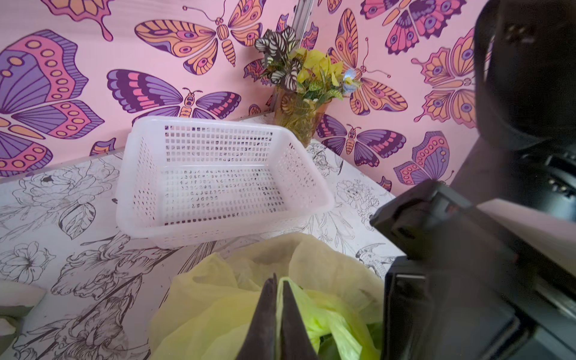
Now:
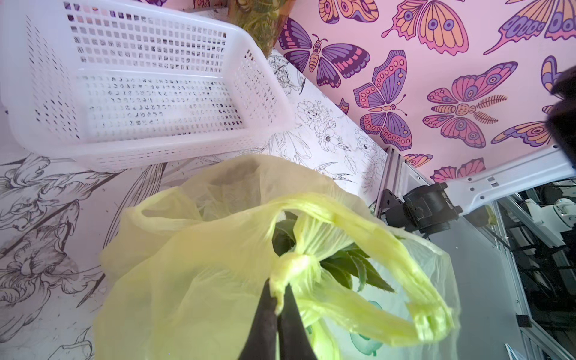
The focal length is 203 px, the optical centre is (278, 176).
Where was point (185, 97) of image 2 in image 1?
[236, 183]
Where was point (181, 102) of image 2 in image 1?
[233, 187]
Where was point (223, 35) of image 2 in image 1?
[270, 134]
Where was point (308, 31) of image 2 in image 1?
[343, 122]
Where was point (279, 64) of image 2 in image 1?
[317, 150]
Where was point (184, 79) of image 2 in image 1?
[237, 168]
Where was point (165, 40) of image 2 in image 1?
[225, 142]
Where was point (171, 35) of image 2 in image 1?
[230, 138]
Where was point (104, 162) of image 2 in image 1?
[168, 241]
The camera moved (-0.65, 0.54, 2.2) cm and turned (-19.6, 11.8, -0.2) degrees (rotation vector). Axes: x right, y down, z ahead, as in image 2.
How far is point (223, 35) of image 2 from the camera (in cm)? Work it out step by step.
In image 1: (270, 134)
Lens distortion: small, but non-square pixels can throw off triangulation
Depth by eye ≈ 42.3 cm
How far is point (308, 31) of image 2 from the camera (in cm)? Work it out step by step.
In image 1: (343, 122)
Lens distortion: small, but non-square pixels can throw off triangulation
Depth by eye ≈ 63.2 cm
